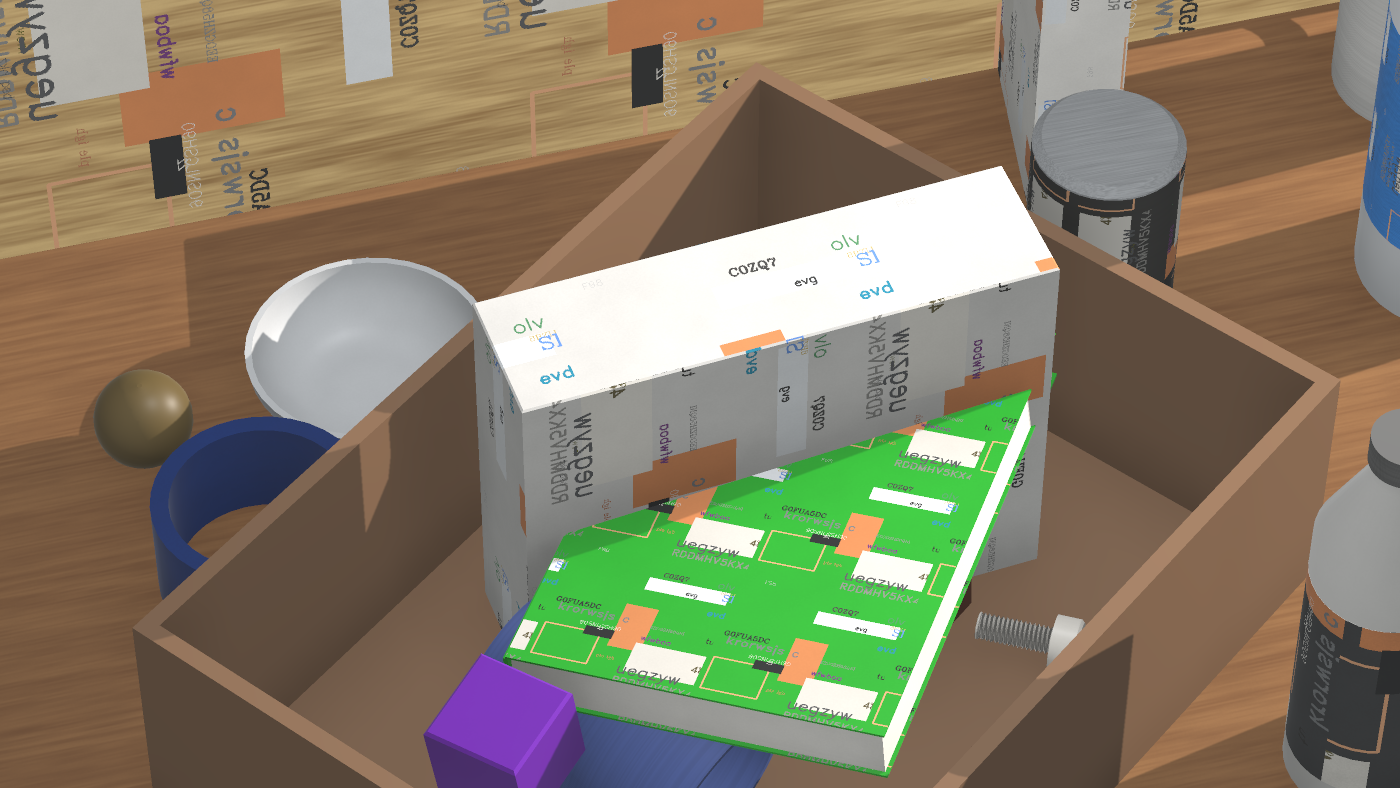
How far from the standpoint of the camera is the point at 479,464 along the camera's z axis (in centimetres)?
209.6

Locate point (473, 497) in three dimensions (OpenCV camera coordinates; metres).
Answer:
(-0.096, 0.044, 2.164)

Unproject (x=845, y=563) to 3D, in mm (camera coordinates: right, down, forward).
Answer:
(58, 67, 2023)

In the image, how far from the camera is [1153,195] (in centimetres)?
215.8

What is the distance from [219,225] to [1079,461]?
40.7 cm

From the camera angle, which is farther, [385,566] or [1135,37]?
[1135,37]

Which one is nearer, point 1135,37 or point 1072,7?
point 1072,7

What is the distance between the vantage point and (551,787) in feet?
6.544

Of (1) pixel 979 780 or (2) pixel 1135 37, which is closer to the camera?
(1) pixel 979 780

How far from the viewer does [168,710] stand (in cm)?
201.7

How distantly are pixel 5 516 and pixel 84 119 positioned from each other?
0.431 meters

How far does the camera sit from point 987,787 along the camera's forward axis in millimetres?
1968

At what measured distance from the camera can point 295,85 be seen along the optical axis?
2597 millimetres

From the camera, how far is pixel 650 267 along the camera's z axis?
2.036 metres

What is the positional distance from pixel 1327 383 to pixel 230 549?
0.450 metres

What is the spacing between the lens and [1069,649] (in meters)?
1.987

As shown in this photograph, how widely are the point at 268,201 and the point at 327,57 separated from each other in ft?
0.334
